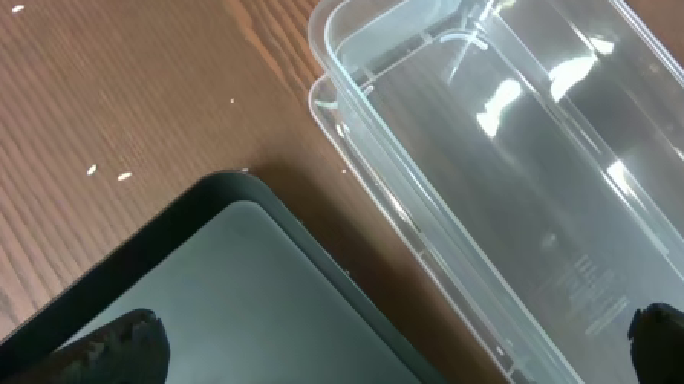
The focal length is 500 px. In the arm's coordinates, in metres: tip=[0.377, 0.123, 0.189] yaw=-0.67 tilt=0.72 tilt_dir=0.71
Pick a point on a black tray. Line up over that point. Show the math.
Black tray: at (208, 326)
Where the gripper would land: (337, 300)
Error right in the image ≈ -0.070 m
Error up in the image ≈ -0.015 m
Image right, in the arm's axes = (cos(yaw), sin(yaw)) = (cos(-0.67), sin(-0.67)) = (0.784, -0.621)
Image up, in the arm's axes = (-sin(yaw), cos(yaw)) = (0.621, 0.784)
Move = error right × image right + error up × image up = -0.070 × (0.784, -0.621) + (-0.015) × (0.621, 0.784) = (-0.064, 0.032) m
Target = tip + move = (0.377, 0.123) + (-0.064, 0.032) = (0.313, 0.155) m
Distance to move = √((-0.064)² + 0.032²) = 0.072 m
Lined up already (within 0.02 m)? 0.072 ≥ 0.02, so no
